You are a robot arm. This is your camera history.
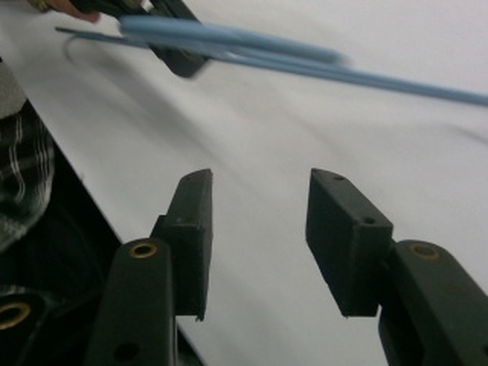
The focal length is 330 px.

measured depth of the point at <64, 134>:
24 centimetres
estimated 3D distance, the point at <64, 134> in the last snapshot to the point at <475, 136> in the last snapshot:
28 centimetres
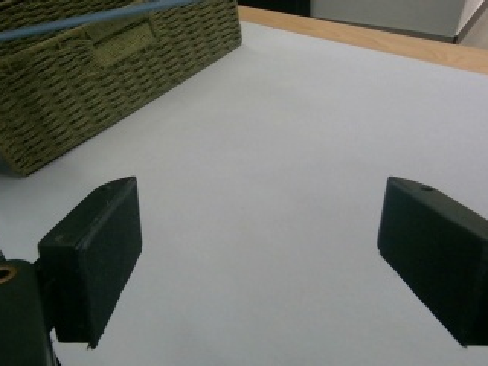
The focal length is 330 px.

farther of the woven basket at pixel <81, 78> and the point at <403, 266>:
The woven basket at pixel <81, 78>
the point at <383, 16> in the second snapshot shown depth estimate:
171 centimetres
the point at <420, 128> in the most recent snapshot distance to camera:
35 centimetres
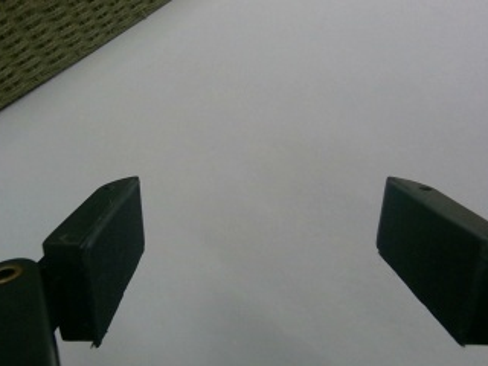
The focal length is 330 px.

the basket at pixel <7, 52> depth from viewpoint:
33 centimetres
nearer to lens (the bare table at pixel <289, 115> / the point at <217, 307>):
The point at <217, 307>
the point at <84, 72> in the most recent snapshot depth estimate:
37 centimetres
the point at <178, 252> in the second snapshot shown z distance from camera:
29 centimetres
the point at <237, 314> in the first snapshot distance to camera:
17 centimetres
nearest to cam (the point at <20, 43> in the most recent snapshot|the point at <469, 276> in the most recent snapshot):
The point at <469, 276> in the most recent snapshot
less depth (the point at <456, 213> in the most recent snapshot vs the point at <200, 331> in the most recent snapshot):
The point at <456, 213> in the most recent snapshot
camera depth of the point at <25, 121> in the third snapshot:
33 centimetres
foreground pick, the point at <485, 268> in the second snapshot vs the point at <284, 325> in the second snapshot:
The point at <485, 268> in the second snapshot
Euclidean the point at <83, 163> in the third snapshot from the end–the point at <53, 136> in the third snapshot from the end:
4 centimetres
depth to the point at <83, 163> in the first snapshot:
23 centimetres
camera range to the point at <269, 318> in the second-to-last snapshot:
24 centimetres
